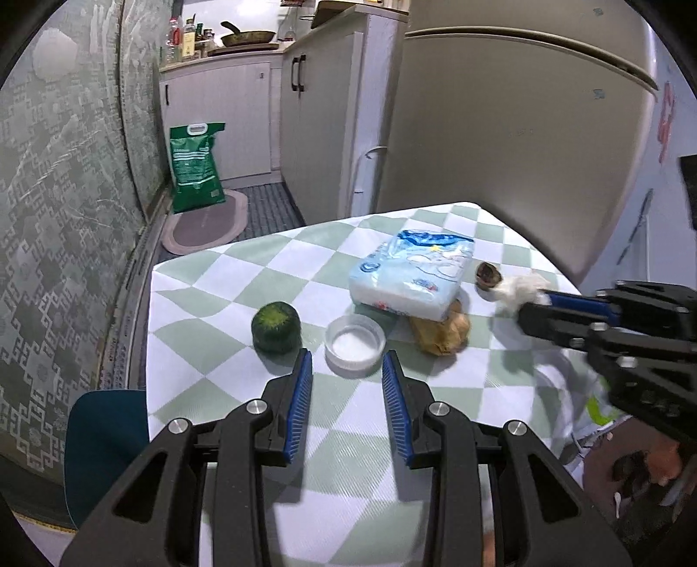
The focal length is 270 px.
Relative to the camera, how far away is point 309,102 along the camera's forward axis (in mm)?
631

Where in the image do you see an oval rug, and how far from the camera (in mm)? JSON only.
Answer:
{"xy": [205, 222], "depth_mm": 1010}

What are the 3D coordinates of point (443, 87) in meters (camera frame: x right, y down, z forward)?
(0.136, -0.280, 0.275)

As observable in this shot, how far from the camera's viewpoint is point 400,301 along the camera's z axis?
4.91 inches

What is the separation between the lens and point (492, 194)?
0.880 ft

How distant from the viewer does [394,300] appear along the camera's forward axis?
0.13 m

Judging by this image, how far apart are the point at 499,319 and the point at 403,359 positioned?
2.99 inches

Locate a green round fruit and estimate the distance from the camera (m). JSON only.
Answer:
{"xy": [275, 326], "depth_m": 0.122}

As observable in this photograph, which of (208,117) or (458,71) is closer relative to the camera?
(458,71)

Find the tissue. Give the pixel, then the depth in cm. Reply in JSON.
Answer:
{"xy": [519, 289], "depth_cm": 12.0}

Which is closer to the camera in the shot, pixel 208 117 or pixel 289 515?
pixel 289 515

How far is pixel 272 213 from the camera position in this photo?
1087mm

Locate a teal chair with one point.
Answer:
[105,445]

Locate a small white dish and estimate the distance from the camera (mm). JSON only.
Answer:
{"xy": [355, 347], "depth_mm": 136}

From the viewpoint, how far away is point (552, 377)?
11.4 cm

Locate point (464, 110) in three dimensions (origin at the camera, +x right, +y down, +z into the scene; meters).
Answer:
(0.151, -0.227, 0.261)

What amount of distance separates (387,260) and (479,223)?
0.15 metres

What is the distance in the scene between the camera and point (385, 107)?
43.2cm

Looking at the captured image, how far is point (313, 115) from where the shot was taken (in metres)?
0.63

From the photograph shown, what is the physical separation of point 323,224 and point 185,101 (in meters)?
1.25

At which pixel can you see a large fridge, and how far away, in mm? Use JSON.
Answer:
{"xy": [523, 121], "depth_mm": 191}

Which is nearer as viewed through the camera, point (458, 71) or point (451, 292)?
point (451, 292)

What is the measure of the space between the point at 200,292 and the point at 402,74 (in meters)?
0.46
